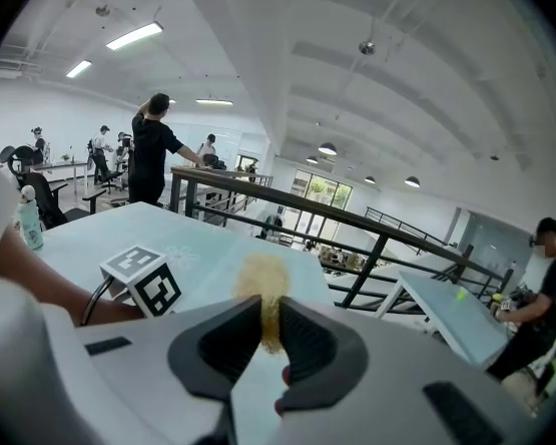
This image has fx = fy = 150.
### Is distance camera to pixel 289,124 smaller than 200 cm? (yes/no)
no

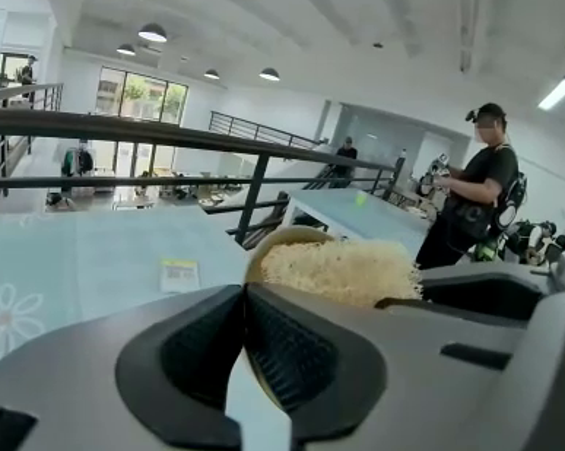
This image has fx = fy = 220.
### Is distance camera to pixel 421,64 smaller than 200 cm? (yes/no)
no

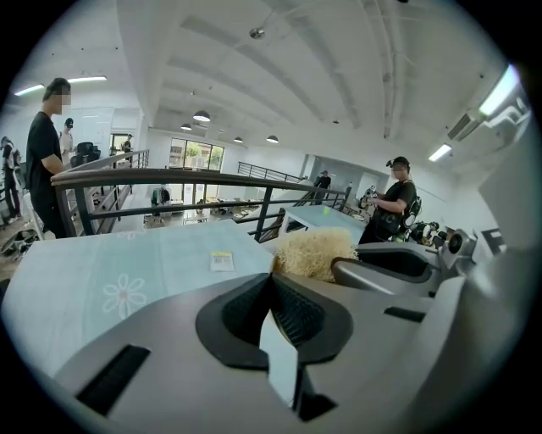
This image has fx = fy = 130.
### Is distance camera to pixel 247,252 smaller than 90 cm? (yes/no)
yes

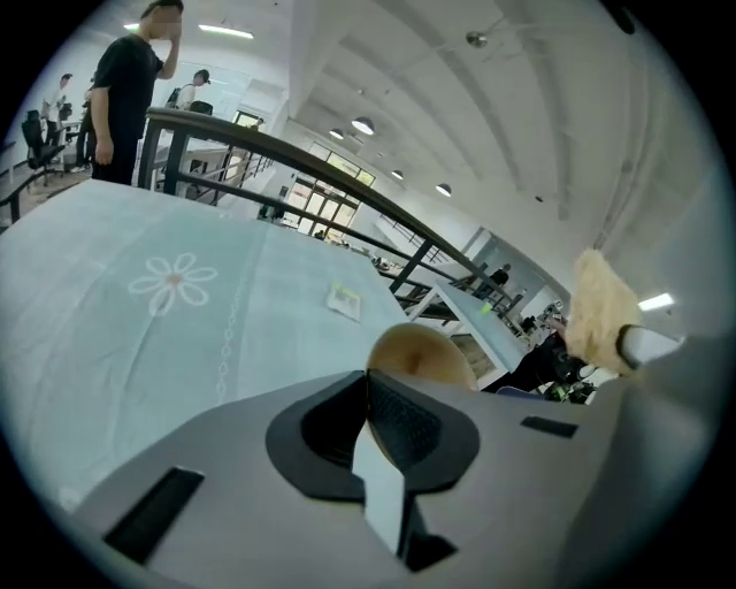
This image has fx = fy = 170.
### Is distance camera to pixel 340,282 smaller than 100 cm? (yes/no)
yes

